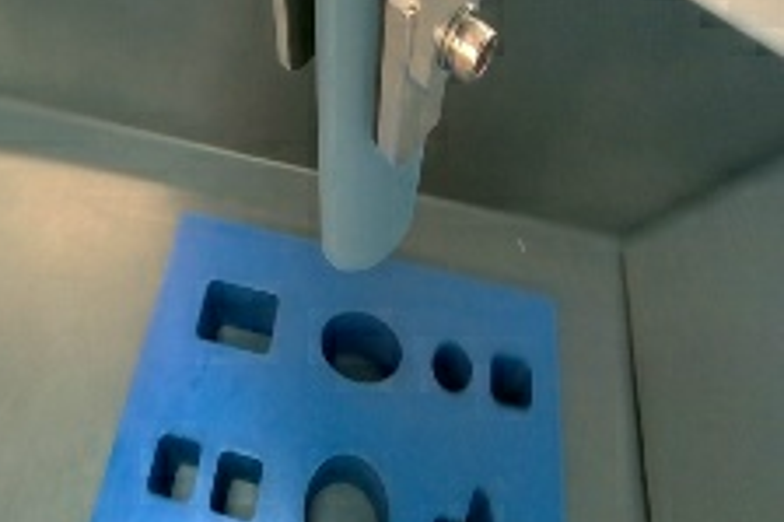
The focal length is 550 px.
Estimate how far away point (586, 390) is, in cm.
35.5
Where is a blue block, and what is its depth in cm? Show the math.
Pixel: (271, 380)
Endpoints: (120, 430), (558, 430)
Apparent span = 558 − 120 = 438 px
Physical span ≈ 23.3 cm
Distance from the camera = focal length × physical span ÷ apparent span = 550 × 23.3 ÷ 438 = 29.3 cm
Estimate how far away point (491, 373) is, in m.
0.320
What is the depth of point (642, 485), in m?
0.331
